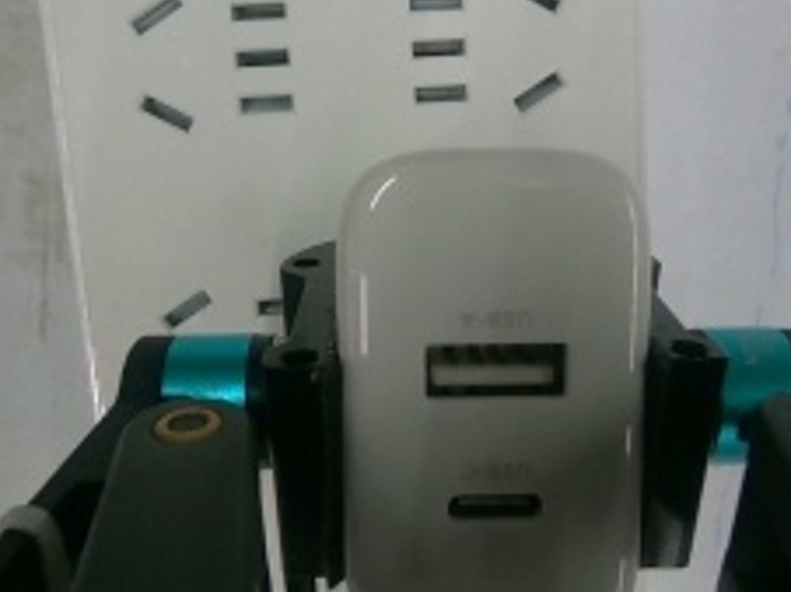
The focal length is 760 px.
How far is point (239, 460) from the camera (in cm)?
6.4
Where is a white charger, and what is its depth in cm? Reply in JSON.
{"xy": [491, 250], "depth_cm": 6.2}
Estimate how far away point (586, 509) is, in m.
0.07
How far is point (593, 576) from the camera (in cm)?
7.0
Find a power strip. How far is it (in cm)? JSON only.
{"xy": [274, 57], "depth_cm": 10.9}
